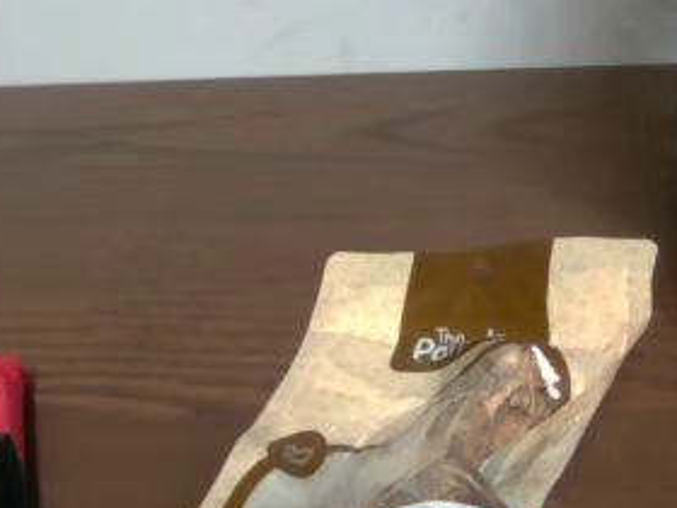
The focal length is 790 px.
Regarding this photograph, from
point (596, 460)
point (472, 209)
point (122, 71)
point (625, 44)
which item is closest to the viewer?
point (596, 460)

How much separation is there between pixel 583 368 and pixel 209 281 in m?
0.20

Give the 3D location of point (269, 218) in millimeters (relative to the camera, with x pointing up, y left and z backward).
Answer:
(21, 39, -459)

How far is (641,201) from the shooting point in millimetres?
438

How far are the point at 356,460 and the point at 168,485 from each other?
7.3 cm

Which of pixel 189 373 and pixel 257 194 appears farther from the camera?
pixel 257 194

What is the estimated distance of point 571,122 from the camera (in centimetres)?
52.3

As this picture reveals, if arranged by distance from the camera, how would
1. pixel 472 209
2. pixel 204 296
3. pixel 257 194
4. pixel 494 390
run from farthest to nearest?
pixel 257 194, pixel 472 209, pixel 204 296, pixel 494 390

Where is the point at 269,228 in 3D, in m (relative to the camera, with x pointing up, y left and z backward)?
(0.015, 0.038, -0.449)

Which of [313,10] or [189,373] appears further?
[313,10]

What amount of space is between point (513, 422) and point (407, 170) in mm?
250

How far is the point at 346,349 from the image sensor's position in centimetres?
35.4

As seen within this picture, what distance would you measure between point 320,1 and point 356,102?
0.282 feet

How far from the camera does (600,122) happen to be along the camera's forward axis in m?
0.52

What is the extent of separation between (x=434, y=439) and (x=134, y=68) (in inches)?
18.48

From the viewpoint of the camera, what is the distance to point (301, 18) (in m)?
0.60

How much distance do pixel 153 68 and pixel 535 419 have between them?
0.47 meters

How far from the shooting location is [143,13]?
61.0 cm

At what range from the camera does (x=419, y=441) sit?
28.0 centimetres

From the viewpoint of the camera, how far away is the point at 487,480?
250mm

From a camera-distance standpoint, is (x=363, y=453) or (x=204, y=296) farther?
(x=204, y=296)

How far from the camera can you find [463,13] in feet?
1.91

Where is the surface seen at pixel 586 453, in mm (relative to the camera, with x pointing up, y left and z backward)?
(-77, -96, -302)
